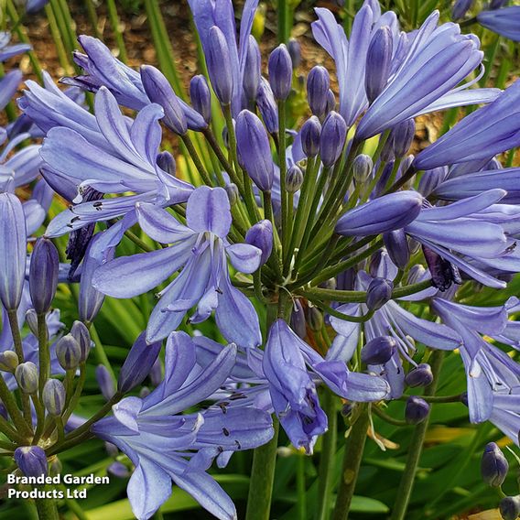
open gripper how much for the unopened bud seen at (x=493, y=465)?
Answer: 1.2 centimeters.
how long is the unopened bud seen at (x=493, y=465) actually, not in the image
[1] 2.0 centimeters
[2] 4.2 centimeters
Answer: 1
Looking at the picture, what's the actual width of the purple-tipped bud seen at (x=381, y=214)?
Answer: 1.2 centimeters.
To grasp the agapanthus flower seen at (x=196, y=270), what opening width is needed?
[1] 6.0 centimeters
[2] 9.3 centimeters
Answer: 1
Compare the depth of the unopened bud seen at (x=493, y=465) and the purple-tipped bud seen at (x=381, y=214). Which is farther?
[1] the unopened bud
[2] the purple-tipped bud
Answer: 1
